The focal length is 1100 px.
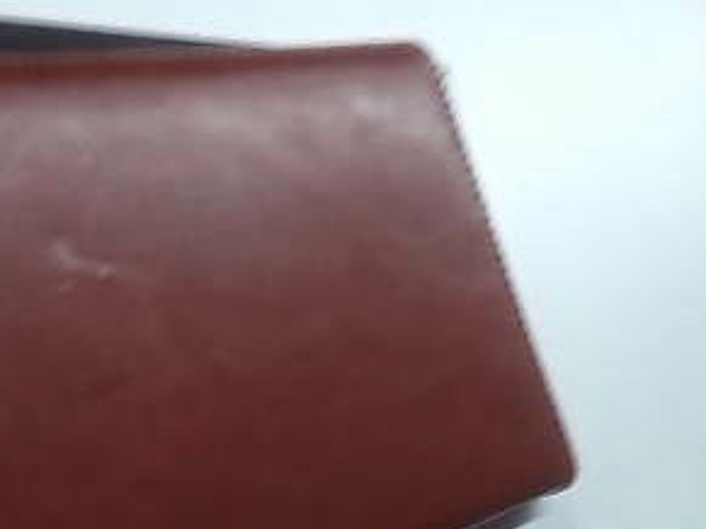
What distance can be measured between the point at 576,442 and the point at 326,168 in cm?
16.2

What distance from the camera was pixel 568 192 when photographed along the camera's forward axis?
0.456 meters

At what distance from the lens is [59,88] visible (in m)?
0.268

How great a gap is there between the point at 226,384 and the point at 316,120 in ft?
0.286

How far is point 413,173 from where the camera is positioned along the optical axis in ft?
1.097

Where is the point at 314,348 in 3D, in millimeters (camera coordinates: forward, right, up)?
(290, -10, -22)

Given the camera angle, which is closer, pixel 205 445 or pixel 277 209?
pixel 205 445

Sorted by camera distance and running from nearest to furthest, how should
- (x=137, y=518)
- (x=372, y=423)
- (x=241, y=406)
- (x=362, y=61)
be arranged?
(x=137, y=518) < (x=241, y=406) < (x=372, y=423) < (x=362, y=61)

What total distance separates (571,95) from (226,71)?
0.218m

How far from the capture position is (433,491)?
300 mm

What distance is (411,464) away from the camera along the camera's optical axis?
0.979 ft

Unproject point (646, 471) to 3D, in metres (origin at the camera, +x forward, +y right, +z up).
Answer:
(0.427, 0.114, -0.081)

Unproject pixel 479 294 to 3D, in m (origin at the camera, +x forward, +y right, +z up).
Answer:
(0.336, 0.038, -0.009)

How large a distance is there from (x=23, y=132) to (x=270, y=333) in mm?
78

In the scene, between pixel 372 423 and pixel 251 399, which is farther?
pixel 372 423

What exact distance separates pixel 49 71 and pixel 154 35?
70 mm

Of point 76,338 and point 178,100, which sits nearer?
point 76,338

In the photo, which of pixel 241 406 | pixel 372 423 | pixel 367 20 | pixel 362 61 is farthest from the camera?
pixel 367 20

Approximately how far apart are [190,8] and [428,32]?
106 mm

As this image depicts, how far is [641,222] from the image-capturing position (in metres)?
0.481

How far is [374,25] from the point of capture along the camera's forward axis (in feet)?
1.369

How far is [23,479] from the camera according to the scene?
0.232 meters

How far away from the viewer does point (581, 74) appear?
19.20 inches
